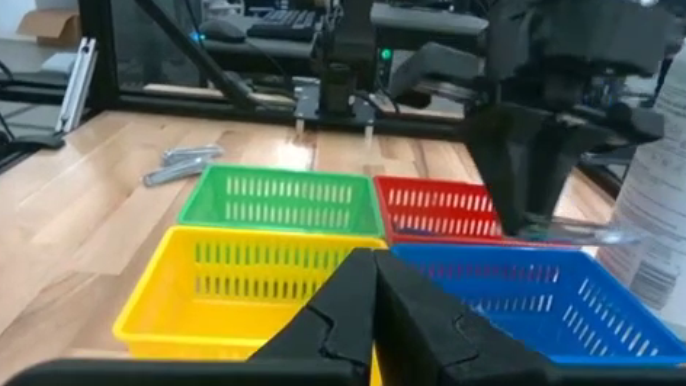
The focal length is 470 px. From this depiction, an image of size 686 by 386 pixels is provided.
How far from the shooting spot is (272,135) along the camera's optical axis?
0.698 meters

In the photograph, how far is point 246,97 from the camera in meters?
0.743

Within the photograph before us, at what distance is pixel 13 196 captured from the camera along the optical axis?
0.457 meters

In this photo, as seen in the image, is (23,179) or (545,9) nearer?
(545,9)

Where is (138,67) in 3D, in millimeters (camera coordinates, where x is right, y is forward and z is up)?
(-391, 887, 241)

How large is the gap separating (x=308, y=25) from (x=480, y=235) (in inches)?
33.35

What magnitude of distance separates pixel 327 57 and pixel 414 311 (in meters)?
0.655

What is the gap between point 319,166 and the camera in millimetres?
610

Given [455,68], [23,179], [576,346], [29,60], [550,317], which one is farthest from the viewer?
[29,60]

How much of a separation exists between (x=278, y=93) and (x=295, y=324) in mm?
867

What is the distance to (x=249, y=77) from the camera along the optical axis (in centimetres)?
104.5

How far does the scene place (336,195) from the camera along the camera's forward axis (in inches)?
17.45

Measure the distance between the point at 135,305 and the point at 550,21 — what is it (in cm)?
28.3

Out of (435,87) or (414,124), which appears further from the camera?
(414,124)

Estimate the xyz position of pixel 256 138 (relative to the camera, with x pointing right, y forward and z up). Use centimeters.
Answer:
(-12.5, 67.9, 7.9)

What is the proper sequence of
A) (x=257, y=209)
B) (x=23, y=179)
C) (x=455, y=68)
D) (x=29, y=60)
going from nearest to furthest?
(x=455, y=68), (x=257, y=209), (x=23, y=179), (x=29, y=60)

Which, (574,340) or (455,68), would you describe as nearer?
(455,68)

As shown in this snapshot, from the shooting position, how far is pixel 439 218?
1.500 feet

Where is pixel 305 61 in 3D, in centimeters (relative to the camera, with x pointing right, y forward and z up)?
(-8.3, 103.9, 29.2)

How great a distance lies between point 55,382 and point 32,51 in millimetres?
4768

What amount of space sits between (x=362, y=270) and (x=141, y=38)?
2.994 ft

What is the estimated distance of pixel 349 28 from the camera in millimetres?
658

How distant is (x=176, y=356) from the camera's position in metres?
0.238
